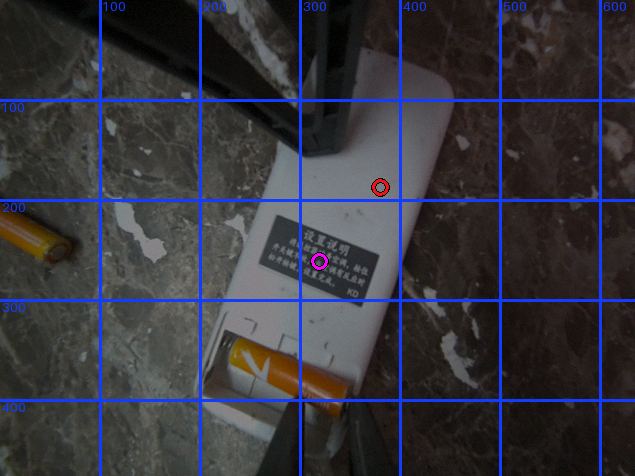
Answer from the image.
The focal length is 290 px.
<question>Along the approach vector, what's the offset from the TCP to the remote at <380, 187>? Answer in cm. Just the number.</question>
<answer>3</answer>
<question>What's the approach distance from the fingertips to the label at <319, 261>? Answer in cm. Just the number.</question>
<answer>2</answer>
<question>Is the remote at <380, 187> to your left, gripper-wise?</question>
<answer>no</answer>
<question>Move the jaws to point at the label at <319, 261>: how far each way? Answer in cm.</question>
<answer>0 to the left and 4 up</answer>
